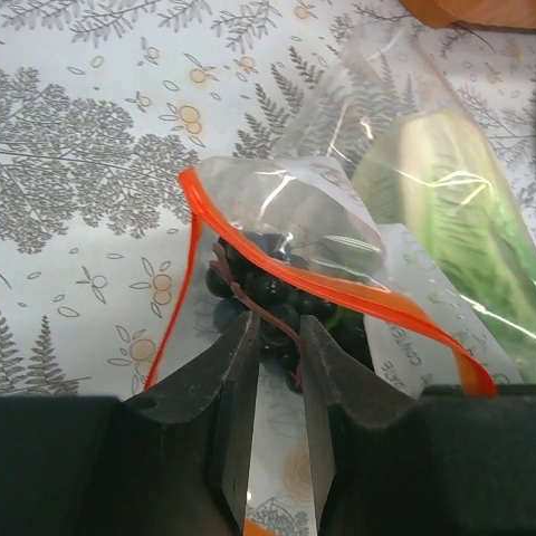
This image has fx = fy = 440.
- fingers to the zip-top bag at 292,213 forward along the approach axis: 2.3 centimeters
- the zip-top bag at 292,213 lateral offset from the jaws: 0.4 centimeters to the right
